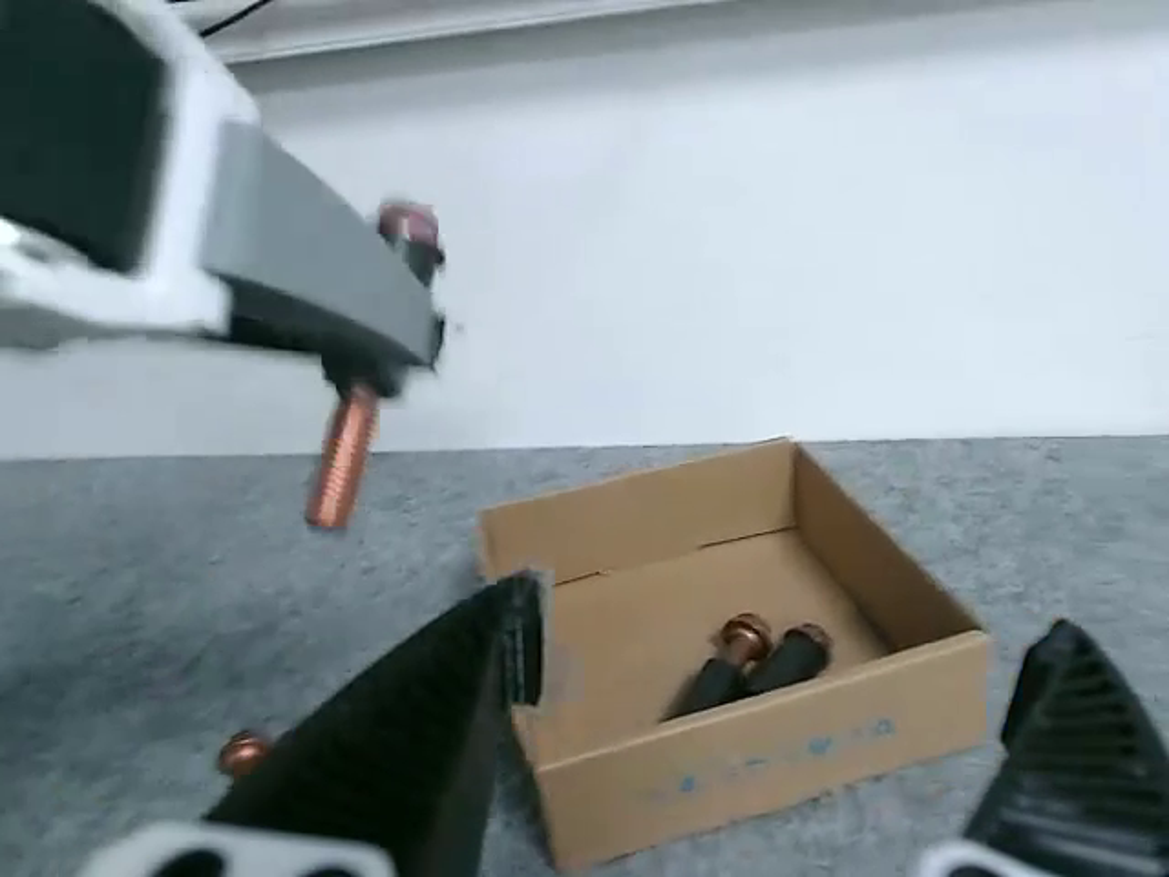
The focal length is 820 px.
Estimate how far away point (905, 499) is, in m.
0.421
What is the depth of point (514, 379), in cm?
50.9
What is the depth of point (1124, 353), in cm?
42.6
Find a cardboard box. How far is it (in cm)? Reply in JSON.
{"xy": [654, 556], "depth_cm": 39.5}
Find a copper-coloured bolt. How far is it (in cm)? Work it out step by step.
Position in the image: (744, 638)
Edge pixels: (746, 612), (746, 664)
Size in pixels = 664 - 612 = 52 px
Actual size: about 2.0 cm
Distance from the camera = focal length * actual size / size in pixels = 820 * 2.0 / 52 = 31.5 cm
